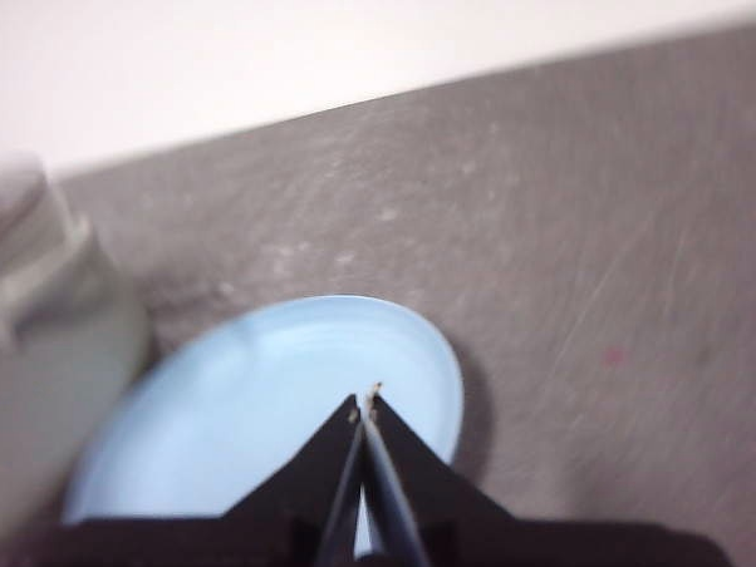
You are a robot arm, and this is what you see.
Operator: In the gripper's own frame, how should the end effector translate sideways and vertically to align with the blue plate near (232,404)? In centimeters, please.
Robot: 7.7 cm to the left / 10.7 cm down
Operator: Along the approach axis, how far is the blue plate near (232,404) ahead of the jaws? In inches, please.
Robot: 6.9 in
